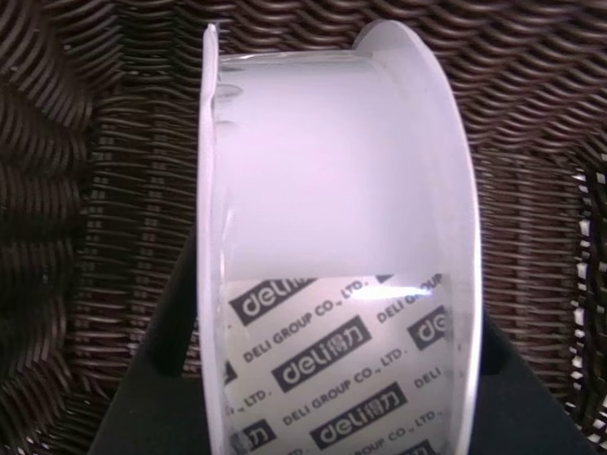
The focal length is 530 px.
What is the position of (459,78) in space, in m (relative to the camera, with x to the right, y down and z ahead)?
(0.059, -0.057, 0.208)

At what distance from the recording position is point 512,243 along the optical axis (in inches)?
10.08

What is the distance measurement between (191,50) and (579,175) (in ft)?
0.637

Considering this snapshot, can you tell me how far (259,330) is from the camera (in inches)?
2.72

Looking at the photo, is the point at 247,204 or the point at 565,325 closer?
the point at 247,204

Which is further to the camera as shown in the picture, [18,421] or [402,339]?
[18,421]

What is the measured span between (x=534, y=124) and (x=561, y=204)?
4.8cm

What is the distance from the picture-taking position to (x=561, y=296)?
0.260 meters

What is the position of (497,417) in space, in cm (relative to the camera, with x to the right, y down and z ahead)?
(2.7, 2.7, 7.6)

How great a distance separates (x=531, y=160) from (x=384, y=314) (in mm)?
220

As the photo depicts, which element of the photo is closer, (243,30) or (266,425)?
(266,425)

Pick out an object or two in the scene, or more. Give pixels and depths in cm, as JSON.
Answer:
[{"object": "white reel", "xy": [339, 264], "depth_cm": 7.1}]

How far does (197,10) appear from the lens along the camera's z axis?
0.176 metres

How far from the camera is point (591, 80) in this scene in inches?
8.09

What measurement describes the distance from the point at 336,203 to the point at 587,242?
23.2 centimetres

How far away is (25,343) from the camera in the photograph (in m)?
0.165

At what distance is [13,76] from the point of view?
0.149 m

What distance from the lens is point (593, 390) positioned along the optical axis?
249mm
